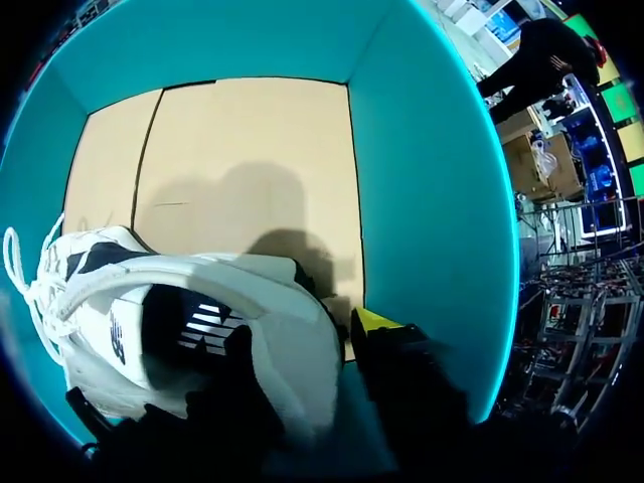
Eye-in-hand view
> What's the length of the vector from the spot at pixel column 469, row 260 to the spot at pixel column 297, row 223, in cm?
12.9cm
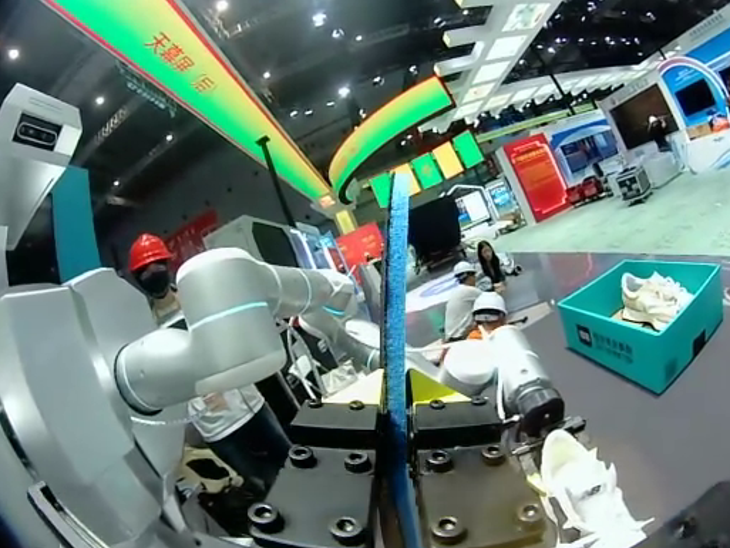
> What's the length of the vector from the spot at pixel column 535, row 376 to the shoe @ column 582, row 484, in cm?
23.2cm
